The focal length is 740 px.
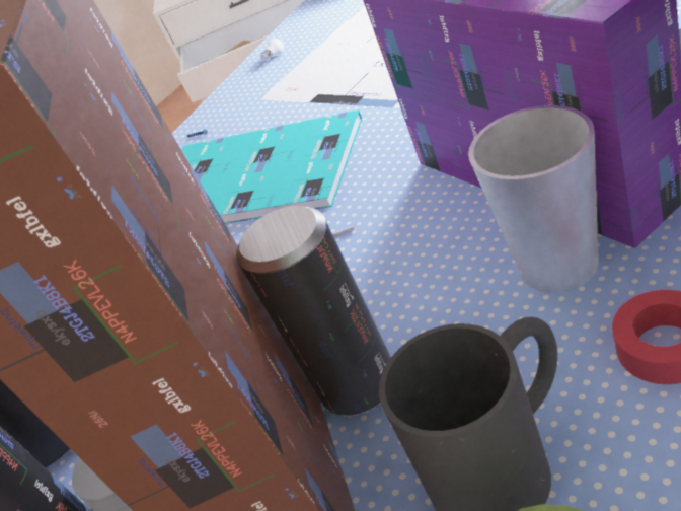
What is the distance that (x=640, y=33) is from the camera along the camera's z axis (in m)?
0.406

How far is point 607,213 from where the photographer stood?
48.1 centimetres

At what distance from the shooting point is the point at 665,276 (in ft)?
1.494

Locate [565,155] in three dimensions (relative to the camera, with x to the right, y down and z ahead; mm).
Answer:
(144, -64, 466)

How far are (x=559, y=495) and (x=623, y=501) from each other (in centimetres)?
3.1

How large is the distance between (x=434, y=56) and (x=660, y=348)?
0.258 m

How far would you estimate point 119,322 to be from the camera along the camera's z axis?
0.770ft

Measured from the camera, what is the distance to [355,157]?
0.696 metres

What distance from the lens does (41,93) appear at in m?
0.204

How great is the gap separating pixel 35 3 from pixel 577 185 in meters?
0.295

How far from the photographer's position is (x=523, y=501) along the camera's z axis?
0.357 metres

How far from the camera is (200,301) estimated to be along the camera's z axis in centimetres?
27.5

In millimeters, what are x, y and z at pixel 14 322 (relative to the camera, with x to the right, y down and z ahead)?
(-98, 20, 225)

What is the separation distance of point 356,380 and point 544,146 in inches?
7.57

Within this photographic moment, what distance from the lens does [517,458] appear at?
13.38 inches

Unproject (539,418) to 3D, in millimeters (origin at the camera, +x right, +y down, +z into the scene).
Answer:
(113, 92, 412)

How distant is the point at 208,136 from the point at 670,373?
59.4 cm

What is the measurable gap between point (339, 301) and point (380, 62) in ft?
1.610
